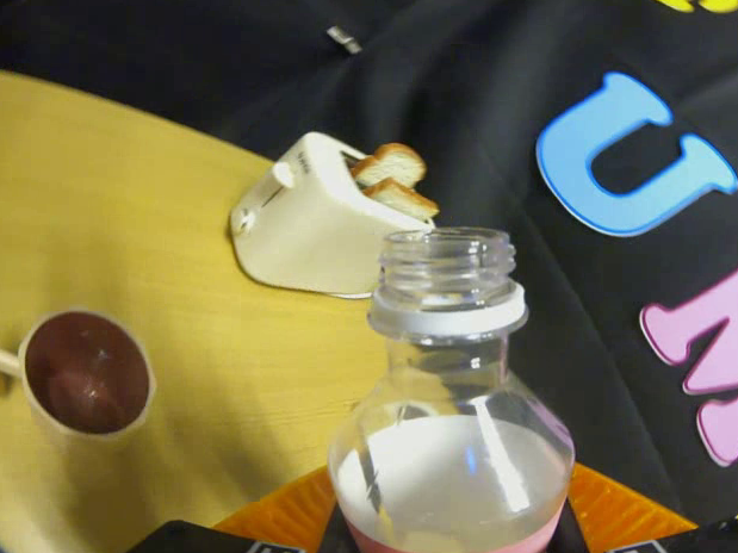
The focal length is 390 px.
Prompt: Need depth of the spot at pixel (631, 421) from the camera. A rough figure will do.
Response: 47 cm

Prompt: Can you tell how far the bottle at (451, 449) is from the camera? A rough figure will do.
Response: 8 cm

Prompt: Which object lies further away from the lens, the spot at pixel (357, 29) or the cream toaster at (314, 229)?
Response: the spot at pixel (357, 29)

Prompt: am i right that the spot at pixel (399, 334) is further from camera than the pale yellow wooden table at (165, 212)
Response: no

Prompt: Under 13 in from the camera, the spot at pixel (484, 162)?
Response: no

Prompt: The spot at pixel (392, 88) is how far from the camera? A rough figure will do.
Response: 85 cm

